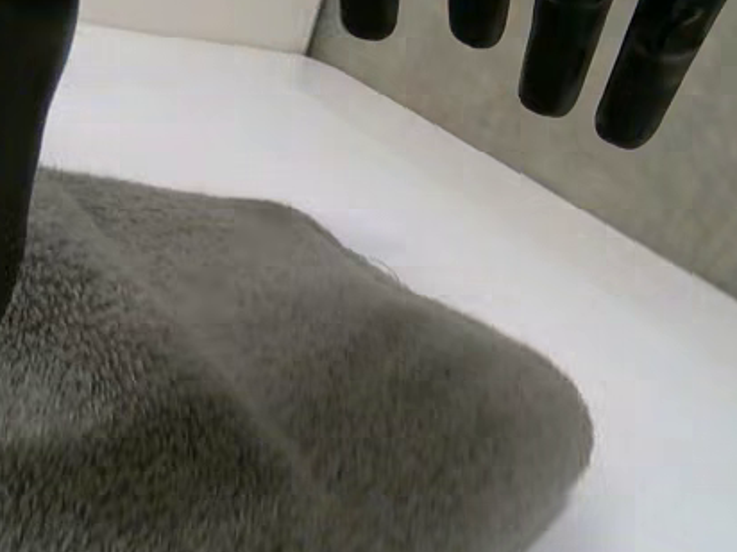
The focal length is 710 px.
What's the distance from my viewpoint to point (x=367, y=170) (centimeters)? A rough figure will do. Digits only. 58
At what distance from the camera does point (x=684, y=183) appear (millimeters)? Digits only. 654
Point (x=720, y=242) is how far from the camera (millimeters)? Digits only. 638
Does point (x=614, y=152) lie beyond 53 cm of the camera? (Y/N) Y
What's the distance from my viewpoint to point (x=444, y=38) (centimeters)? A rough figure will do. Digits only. 81
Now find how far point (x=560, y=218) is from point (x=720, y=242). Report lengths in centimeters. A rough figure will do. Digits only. 14
